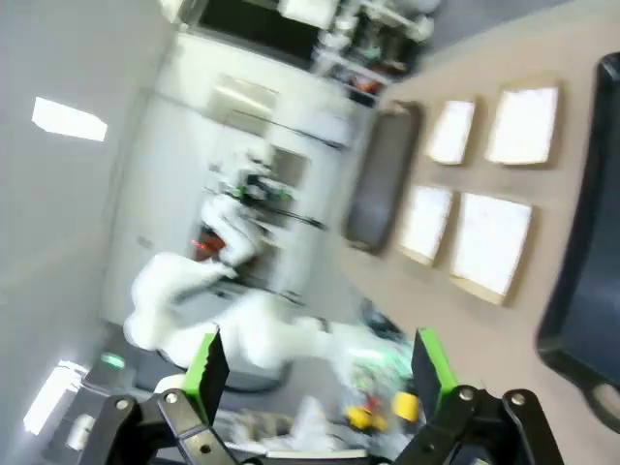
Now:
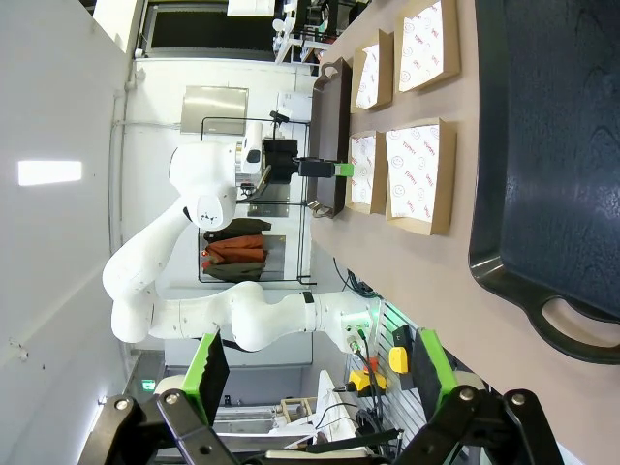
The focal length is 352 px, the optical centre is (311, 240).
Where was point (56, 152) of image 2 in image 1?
[80, 107]
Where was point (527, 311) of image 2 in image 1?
[582, 390]
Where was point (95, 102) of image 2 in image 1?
[129, 67]
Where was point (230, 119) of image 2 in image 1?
[254, 118]
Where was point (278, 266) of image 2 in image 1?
[265, 275]
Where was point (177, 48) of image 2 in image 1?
[221, 36]
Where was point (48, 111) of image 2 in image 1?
[83, 64]
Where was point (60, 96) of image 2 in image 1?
[98, 52]
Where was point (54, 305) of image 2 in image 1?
[40, 260]
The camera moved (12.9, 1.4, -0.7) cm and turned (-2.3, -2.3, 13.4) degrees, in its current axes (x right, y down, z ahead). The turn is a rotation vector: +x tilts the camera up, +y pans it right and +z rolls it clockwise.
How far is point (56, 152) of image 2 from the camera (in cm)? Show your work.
Same point in image 1: (80, 107)
Lens distortion: too large to triangulate
Depth by eye ≈ 226.6 cm
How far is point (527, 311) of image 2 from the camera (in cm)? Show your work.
Same point in image 1: (582, 390)
Lens distortion: too large to triangulate
Depth by eye ≈ 25.3 cm
